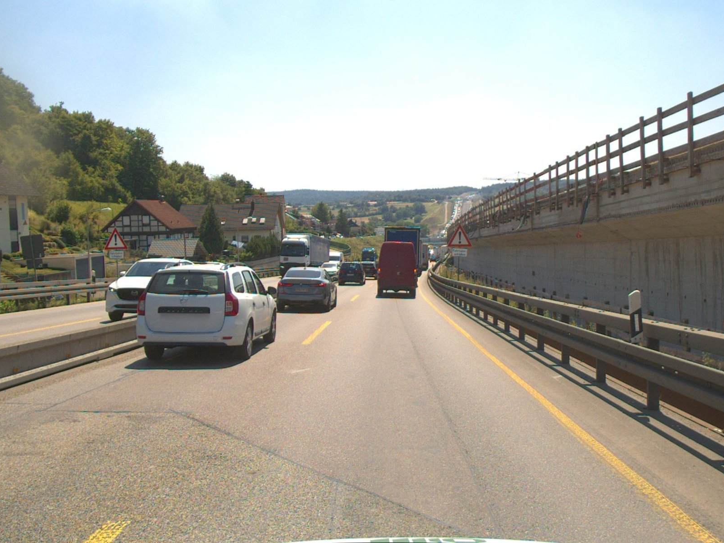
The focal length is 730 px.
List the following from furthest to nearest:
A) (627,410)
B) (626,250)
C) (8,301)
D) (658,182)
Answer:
(8,301) > (626,250) > (658,182) > (627,410)

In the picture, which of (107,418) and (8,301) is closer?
(107,418)

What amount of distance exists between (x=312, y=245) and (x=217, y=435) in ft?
215

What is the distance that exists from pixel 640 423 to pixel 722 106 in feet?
30.0

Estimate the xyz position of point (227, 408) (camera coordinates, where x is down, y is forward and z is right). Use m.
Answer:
(1.39, 7.84, -1.42)

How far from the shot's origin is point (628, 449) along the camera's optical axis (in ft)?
20.1

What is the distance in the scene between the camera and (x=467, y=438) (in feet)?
21.5

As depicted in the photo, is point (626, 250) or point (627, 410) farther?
point (626, 250)

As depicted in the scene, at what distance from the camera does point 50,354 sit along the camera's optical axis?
33.6 ft

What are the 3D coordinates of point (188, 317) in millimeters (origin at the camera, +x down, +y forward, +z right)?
(653, 10885, -2549)

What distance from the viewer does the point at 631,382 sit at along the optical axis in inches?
420

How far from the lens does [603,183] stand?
71.2ft

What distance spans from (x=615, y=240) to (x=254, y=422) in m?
19.2

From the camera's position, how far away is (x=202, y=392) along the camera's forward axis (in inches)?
351

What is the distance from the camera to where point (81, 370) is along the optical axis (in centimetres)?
1066

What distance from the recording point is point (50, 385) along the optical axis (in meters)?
9.35

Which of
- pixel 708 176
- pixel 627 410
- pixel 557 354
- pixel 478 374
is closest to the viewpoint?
pixel 627 410

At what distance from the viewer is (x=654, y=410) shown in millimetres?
7893

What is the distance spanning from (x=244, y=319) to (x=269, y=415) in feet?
14.0

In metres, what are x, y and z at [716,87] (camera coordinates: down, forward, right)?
(-3.47, 14.22, 7.03)

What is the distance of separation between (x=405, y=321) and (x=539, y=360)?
8429 millimetres

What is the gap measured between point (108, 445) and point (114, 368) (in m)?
4.93
